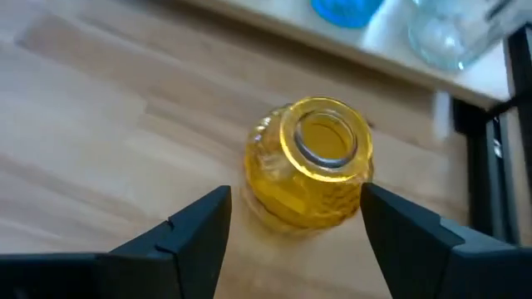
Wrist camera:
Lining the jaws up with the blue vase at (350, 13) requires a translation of 0.048 metres to the right and 0.080 metres up.
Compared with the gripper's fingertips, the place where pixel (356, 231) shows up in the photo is lower.
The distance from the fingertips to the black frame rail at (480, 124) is 0.210 metres.
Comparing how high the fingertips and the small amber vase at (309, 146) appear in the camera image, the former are lower.
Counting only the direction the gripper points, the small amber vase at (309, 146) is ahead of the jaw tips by 0.015 metres.
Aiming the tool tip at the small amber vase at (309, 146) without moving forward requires 0.006 metres to the right and 0.016 metres up.
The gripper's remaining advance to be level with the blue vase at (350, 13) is 0.126 metres.
